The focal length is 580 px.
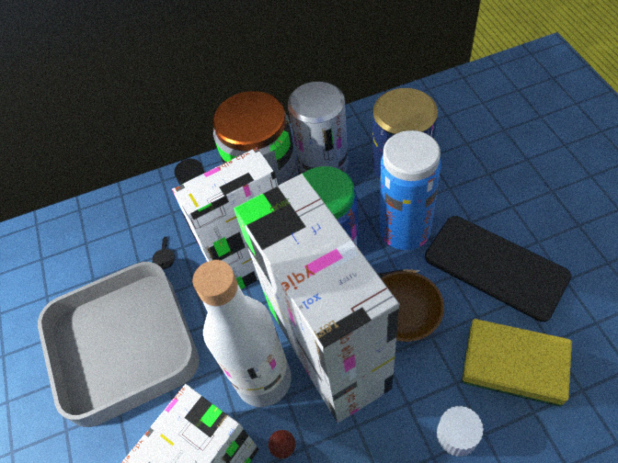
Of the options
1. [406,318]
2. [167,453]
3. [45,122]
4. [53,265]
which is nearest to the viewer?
[167,453]

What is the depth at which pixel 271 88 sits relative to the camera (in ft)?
3.448

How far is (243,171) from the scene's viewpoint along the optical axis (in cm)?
55.7

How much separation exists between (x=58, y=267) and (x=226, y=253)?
249 millimetres

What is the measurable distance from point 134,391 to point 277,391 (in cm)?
14.6

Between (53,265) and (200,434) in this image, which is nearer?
(200,434)

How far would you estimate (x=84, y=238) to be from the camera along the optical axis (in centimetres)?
74.3

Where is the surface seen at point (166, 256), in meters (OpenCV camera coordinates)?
(-0.173, 0.031, 0.713)

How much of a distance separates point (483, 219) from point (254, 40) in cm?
49.5

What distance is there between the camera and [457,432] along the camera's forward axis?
544 mm

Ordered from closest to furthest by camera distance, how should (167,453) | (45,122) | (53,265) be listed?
(167,453), (53,265), (45,122)

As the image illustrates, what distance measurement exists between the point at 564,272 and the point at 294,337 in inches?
12.55

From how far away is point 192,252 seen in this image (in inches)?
28.22

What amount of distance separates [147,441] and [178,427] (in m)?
0.028

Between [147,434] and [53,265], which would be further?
[53,265]

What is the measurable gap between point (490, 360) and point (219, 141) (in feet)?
1.235

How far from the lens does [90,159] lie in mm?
1031

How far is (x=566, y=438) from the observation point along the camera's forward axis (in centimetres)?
56.0

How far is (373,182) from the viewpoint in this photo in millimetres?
748

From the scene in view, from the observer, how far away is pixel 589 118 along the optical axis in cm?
77.2

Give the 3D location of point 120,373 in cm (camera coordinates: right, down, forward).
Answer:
(-20.6, 15.5, 63.8)

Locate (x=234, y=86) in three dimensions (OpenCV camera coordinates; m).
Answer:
(-0.129, -0.253, 1.018)
